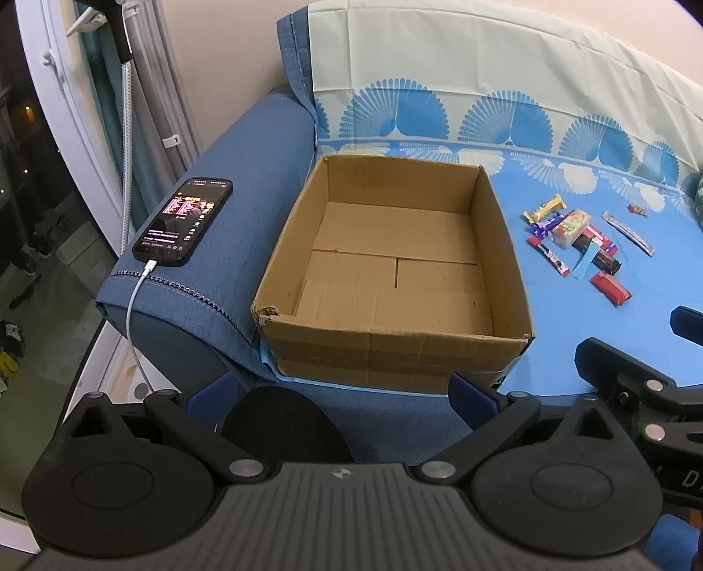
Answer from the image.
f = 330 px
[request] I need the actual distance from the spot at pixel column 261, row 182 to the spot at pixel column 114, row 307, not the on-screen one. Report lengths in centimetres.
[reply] 28.1 cm.
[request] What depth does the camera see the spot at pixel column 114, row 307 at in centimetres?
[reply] 29.7 cm.
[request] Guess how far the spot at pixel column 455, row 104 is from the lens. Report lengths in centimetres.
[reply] 66.8 cm.
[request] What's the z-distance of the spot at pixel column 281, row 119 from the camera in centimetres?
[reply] 62.1 cm.
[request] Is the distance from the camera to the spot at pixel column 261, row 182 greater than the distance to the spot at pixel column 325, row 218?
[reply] No.
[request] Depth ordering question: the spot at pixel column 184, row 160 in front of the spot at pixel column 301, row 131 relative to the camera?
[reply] No.
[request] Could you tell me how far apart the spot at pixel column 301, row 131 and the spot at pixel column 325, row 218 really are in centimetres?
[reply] 23.9 cm.
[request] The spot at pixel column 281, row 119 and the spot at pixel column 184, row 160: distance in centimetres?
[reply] 44.0 cm.
